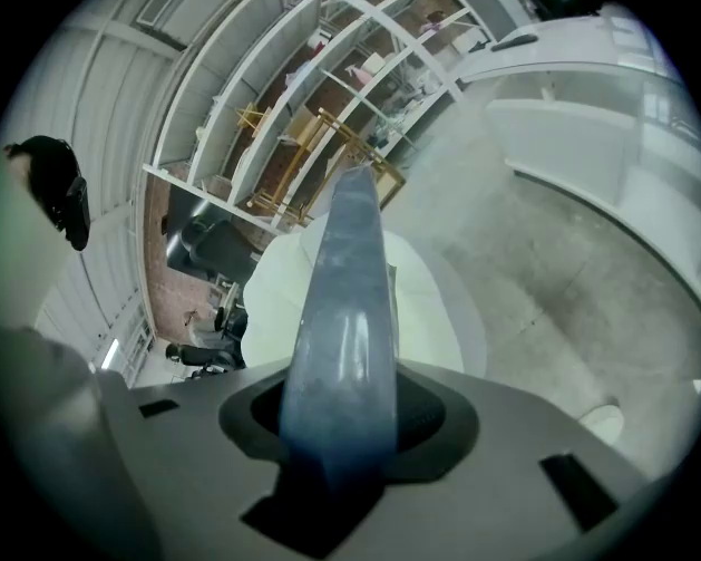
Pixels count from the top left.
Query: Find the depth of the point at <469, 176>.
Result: about 24.9 in
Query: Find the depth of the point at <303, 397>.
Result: about 2.5 in
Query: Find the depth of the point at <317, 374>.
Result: about 2.6 in
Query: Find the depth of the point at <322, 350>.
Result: about 2.8 in
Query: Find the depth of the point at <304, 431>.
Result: about 2.2 in
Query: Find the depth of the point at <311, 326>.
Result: about 2.9 in
